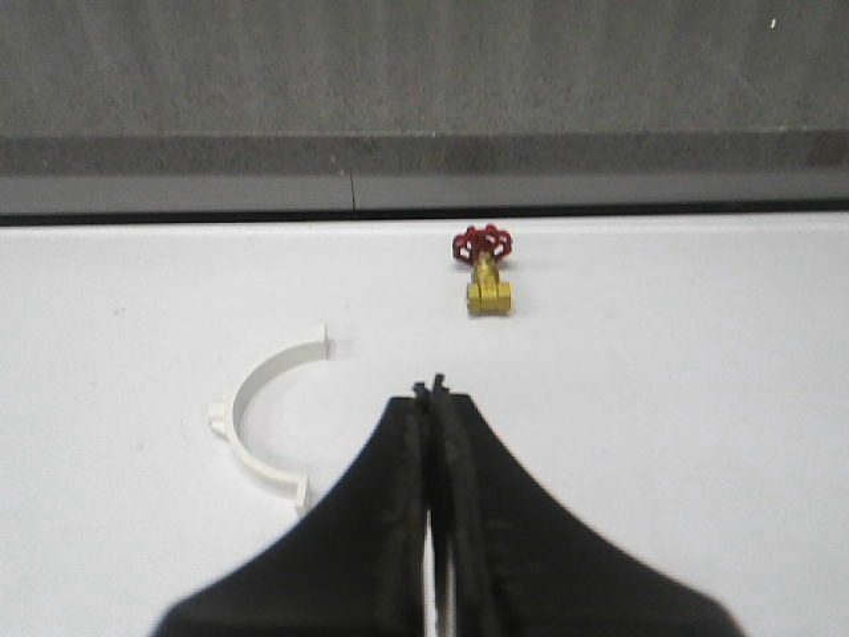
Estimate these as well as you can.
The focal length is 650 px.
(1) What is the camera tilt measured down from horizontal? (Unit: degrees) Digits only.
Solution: 45
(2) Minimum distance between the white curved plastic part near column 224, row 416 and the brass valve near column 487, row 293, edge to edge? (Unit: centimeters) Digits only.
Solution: 11.3
